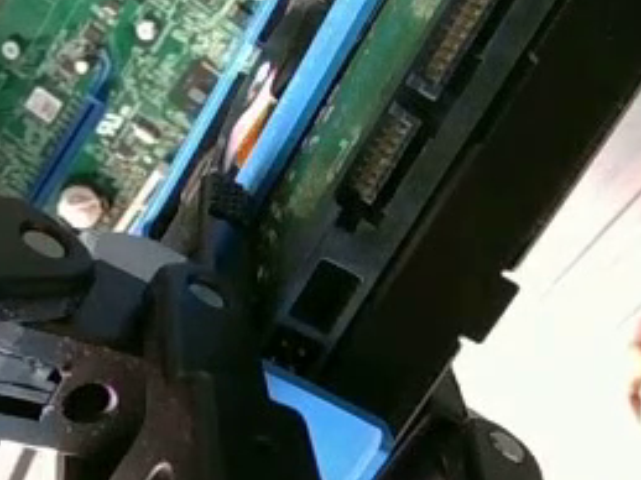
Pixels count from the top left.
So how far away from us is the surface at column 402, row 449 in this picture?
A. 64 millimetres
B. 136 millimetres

B

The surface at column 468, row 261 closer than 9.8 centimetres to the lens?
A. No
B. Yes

A

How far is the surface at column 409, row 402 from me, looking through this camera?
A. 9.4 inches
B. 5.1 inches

B

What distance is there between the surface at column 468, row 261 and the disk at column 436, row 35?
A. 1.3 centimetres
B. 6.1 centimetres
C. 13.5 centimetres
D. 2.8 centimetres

D

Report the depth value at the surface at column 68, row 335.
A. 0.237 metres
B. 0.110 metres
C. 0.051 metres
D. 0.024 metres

B

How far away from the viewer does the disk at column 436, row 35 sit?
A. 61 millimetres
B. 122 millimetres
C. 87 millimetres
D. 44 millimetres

B

